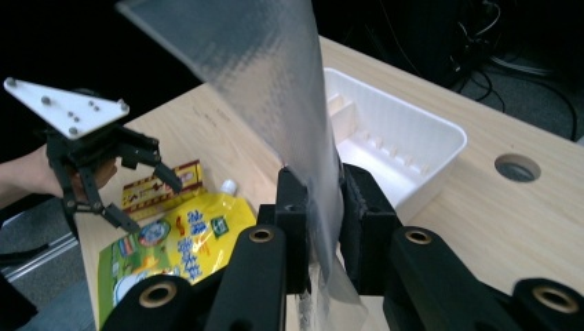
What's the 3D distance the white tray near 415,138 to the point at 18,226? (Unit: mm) 1805
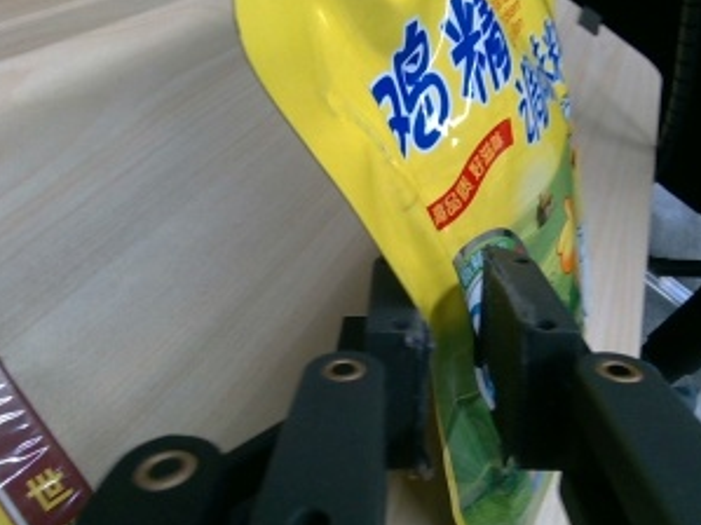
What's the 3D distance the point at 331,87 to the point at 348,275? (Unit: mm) 106
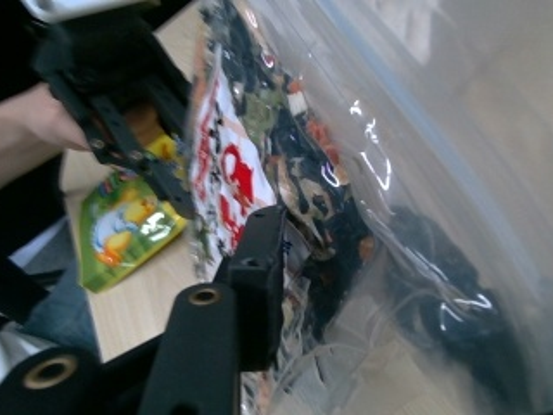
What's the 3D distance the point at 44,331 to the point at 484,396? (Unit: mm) 490
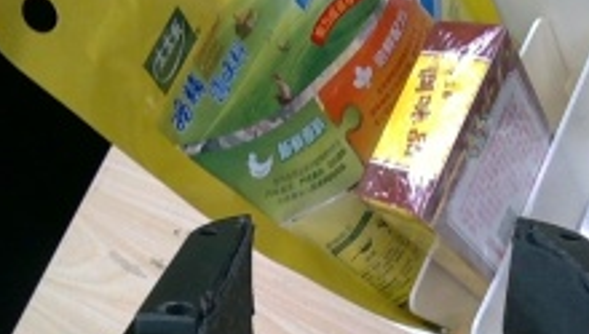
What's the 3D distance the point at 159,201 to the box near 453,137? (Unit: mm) 297
